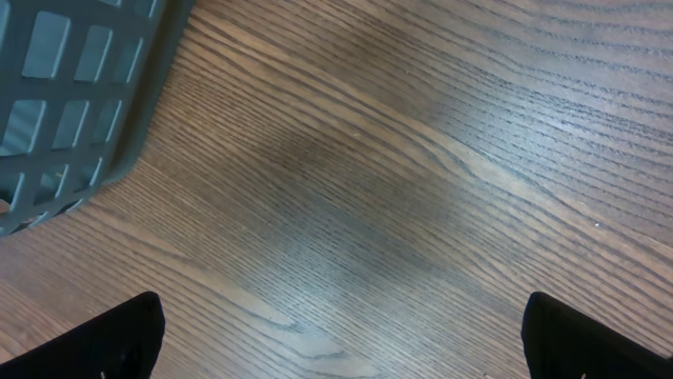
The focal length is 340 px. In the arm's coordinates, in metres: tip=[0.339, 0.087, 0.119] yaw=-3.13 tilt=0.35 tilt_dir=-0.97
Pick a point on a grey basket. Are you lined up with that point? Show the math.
Grey basket: at (59, 83)
Where the gripper would land: (376, 211)
Gap right in the image ≈ -0.128 m
Gap up in the image ≈ 0.069 m
Image right, in the arm's axes = (cos(yaw), sin(yaw)) = (cos(-3.13), sin(-3.13)) = (-1.000, -0.012)
Image up, in the arm's axes = (-sin(yaw), cos(yaw)) = (0.012, -1.000)
Move = gap right × image right + gap up × image up = -0.128 × (-1.000, -0.012) + 0.069 × (0.012, -1.000) = (0.129, -0.067) m
Goal = tip + move = (0.339, 0.087) + (0.129, -0.067) = (0.468, 0.020) m
Length of the move = √(0.129² + (-0.067)²) = 0.145 m
Lined up (within 0.02 m)? 0.145 ≥ 0.02, so no
